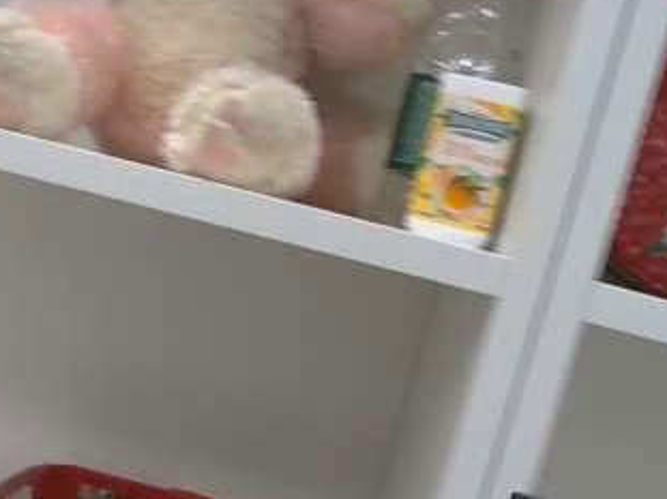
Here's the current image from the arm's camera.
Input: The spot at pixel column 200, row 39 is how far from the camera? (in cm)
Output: 46.7 cm, roughly.
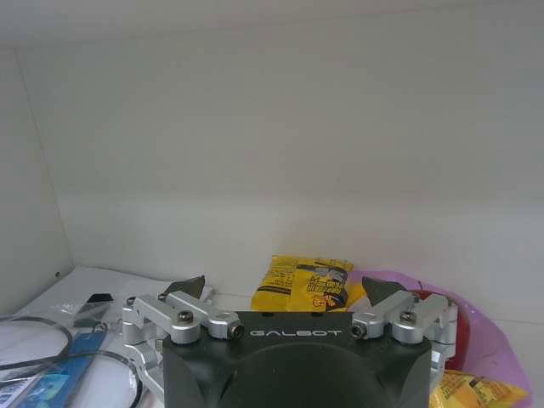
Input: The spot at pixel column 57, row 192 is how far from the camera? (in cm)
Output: 54.3 cm, roughly.
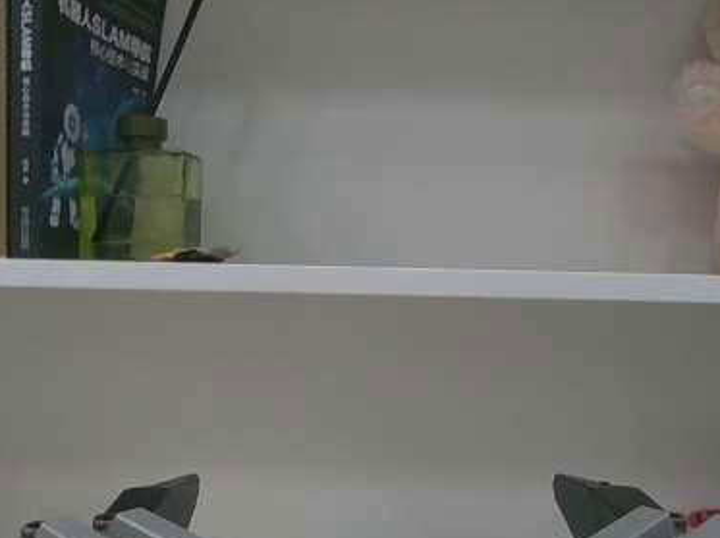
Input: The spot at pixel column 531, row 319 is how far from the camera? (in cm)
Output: 74.6 cm, roughly.
